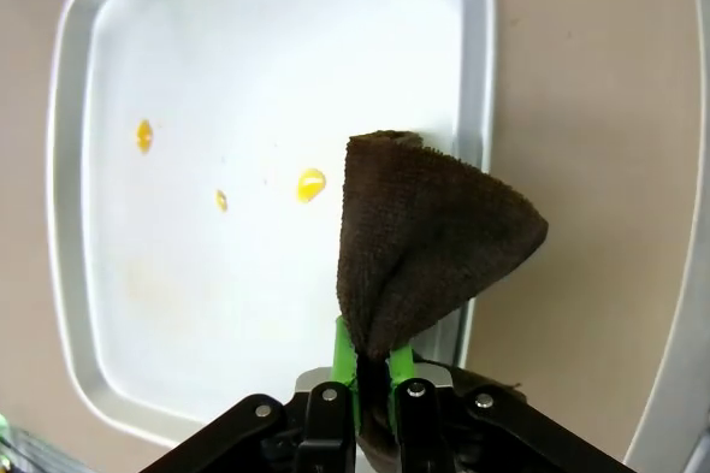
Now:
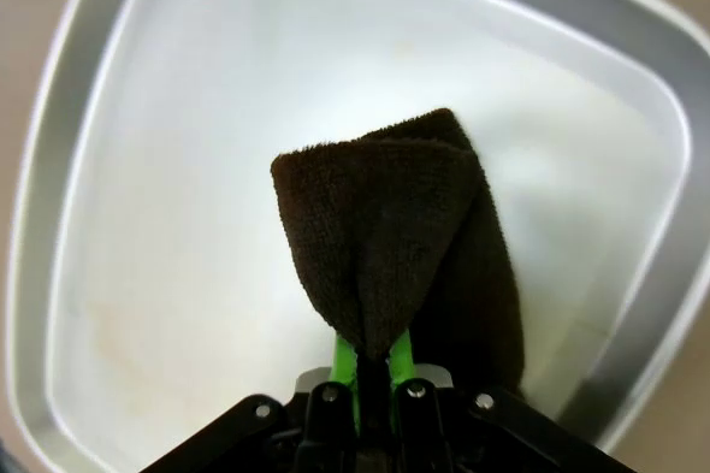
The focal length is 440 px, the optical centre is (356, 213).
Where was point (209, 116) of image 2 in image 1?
[164, 98]
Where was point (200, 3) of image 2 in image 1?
[140, 35]
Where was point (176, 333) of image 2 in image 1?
[178, 250]
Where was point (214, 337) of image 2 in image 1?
[203, 239]
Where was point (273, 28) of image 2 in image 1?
[188, 34]
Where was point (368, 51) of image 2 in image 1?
[244, 26]
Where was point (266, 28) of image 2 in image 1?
[184, 35]
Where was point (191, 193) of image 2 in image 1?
[165, 149]
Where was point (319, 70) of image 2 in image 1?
[220, 47]
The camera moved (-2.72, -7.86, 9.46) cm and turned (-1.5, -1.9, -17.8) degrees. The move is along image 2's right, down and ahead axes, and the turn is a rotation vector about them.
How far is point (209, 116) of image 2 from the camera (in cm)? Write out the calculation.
Match in image 1: (164, 98)
Lens distortion: too large to triangulate
Estimated depth ≈ 18.1 cm
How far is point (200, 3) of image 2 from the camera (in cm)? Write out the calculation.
Match in image 1: (140, 35)
Lens distortion: too large to triangulate
Estimated depth ≈ 17.8 cm
